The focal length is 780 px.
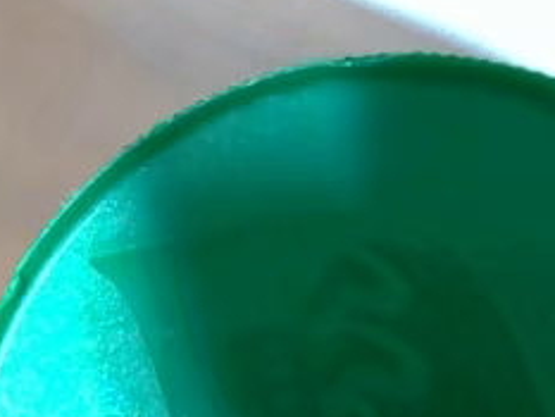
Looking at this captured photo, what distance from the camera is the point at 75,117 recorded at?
43.7 centimetres

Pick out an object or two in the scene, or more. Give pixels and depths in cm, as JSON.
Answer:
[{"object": "round green lid", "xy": [422, 361], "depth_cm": 5.6}]

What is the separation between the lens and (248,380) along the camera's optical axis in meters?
0.056

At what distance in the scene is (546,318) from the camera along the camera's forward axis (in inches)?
2.17

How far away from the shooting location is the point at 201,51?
0.469m

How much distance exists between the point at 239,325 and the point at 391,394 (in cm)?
1.2

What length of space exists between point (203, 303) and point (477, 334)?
0.066 feet

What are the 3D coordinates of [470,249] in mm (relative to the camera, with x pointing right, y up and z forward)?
(14, -3, 57)

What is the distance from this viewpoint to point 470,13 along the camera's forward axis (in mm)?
480

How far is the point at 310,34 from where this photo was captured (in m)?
0.478

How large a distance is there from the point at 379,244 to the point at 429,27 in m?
0.453

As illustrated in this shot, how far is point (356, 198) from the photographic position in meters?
0.058

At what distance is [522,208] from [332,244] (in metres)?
0.015

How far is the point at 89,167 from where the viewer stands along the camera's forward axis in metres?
0.419

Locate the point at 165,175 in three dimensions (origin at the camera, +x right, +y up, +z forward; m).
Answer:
(-0.008, 0.003, 0.060)
